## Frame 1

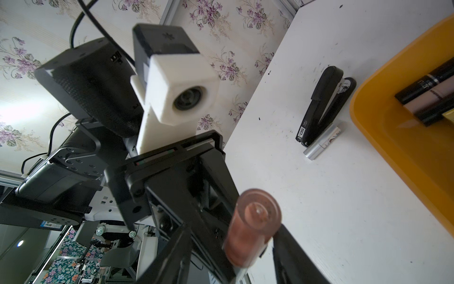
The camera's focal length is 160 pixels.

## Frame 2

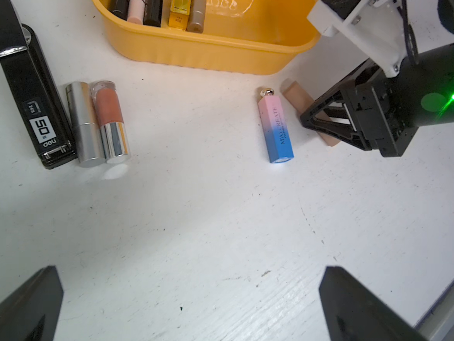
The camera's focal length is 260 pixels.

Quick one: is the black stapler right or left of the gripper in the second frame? left
